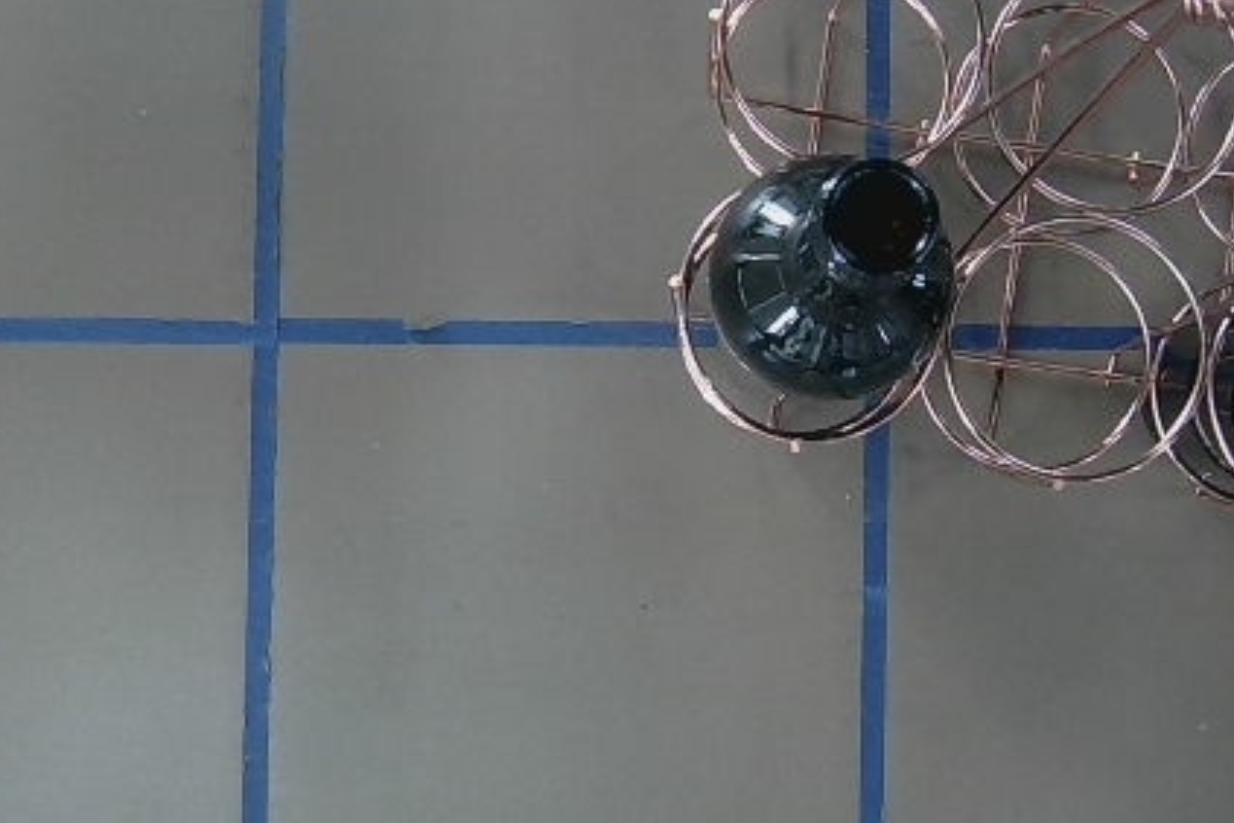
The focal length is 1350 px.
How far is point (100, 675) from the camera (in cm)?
53.0
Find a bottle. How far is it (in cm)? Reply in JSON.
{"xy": [832, 258], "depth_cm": 29.1}
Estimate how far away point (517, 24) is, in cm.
54.1
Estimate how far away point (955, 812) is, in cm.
54.1
